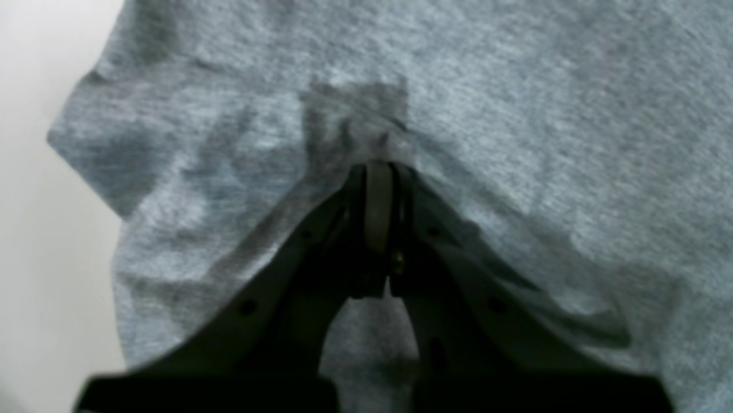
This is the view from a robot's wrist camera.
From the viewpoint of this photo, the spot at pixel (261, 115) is 11.8 cm away.
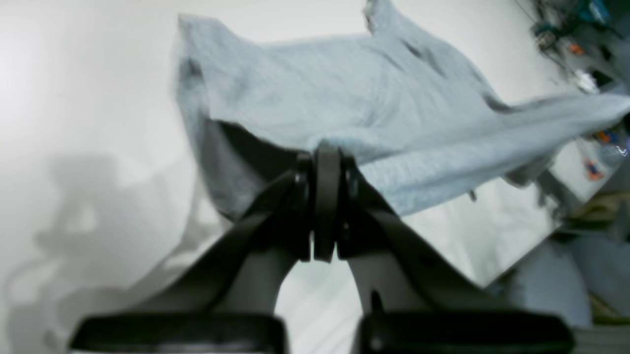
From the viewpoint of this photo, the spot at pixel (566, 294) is 102.0 cm away.
